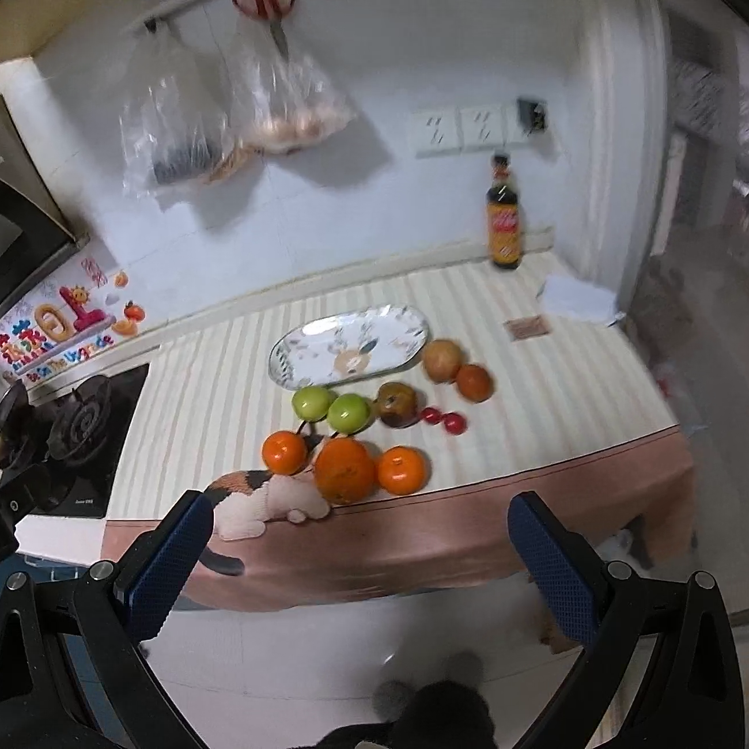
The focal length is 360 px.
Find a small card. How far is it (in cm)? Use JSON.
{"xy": [524, 329], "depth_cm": 56.6}
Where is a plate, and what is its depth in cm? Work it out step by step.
Pixel: (370, 341)
Edge pixels: (269, 364), (428, 329)
Apparent size = sqrt((428 - 269)**2 + (364 - 329)**2) = 163 px
Real size ~ 28.3 cm
Distance from the camera = focal length * real size / apparent size = 360 * 28.3 / 163 = 62.5 cm
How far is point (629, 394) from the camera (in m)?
0.437
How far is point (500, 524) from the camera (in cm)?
38.8
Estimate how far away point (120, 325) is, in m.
0.761
